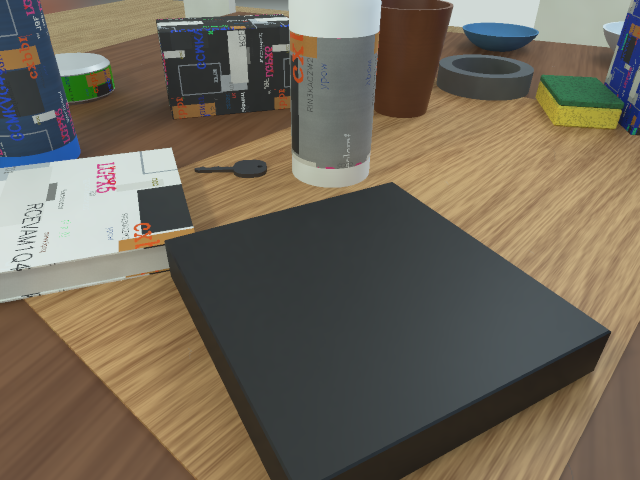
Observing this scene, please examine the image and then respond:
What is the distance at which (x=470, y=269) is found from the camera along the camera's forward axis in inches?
9.42

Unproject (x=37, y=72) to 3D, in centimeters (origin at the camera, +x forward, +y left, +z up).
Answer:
(35.3, 20.1, 11.9)

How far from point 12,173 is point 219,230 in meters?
0.173

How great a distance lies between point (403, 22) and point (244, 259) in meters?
0.294

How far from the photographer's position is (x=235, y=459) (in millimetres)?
182

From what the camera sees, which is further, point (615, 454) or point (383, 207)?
point (383, 207)

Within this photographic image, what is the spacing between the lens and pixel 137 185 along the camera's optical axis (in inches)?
12.70

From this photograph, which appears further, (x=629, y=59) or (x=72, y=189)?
(x=629, y=59)

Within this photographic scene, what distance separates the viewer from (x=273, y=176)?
377 mm

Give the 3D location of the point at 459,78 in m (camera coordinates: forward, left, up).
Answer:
(0.540, -0.152, 0.176)

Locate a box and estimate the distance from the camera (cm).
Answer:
(225, 64), 46.9 cm

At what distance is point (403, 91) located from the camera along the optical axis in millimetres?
470

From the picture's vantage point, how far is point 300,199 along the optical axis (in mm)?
347

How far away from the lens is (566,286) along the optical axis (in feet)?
0.883

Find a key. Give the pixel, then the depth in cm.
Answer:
(239, 169), 37.9 cm

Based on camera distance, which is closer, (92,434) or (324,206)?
(92,434)

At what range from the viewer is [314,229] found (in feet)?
0.879

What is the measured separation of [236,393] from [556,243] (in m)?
0.218

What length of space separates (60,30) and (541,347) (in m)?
4.868
